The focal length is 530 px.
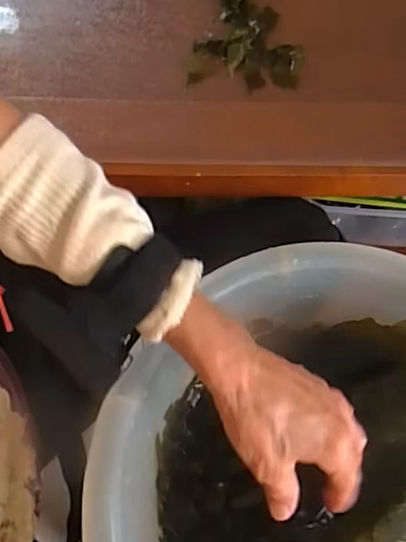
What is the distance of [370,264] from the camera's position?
15.81 inches

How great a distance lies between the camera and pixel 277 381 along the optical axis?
0.30m

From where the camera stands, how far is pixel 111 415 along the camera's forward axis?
1.183 feet

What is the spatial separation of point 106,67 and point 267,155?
0.17 m

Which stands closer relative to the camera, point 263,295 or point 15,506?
point 15,506

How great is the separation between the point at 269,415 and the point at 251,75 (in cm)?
30.5

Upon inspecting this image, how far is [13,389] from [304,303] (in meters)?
0.23

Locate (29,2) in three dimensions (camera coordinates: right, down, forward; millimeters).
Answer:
(-166, -260, 506)

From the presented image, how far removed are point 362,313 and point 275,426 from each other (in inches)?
6.97

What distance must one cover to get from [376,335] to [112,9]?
39.3 centimetres

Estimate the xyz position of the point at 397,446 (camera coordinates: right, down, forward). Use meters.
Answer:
(0.157, 0.141, 0.424)

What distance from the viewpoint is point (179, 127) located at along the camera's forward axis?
0.44 m

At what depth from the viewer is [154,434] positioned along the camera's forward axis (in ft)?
1.34

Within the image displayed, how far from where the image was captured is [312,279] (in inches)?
16.52

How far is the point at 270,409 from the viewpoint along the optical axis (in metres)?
0.30

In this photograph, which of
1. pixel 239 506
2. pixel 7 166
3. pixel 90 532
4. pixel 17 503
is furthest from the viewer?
pixel 239 506

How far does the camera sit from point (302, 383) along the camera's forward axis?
1.042 feet

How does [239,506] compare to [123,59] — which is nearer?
[239,506]

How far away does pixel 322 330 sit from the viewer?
0.47 metres

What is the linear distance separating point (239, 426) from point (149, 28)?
14.77 inches

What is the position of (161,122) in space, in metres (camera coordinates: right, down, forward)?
(-0.034, -0.125, 0.439)

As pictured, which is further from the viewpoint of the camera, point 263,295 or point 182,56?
point 182,56

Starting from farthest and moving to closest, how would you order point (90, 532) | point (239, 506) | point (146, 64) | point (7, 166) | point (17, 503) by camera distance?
point (146, 64)
point (239, 506)
point (17, 503)
point (90, 532)
point (7, 166)
